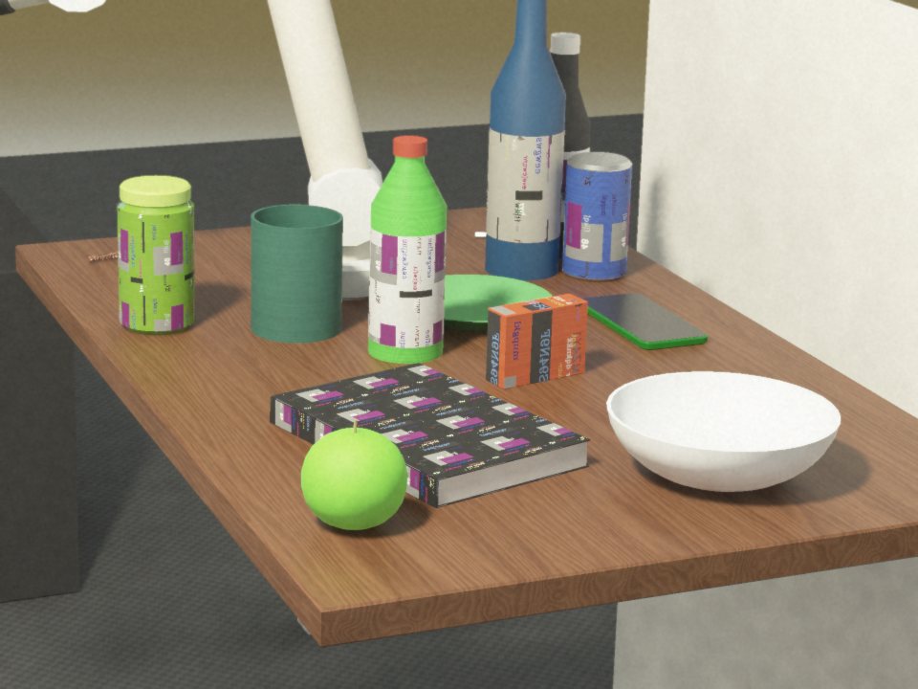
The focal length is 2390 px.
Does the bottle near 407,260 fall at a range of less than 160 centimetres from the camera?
Nope

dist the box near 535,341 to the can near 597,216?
About 32 centimetres

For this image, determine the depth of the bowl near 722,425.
About 200 centimetres

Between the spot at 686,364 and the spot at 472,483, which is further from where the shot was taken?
The spot at 686,364

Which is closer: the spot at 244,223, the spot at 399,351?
The spot at 399,351

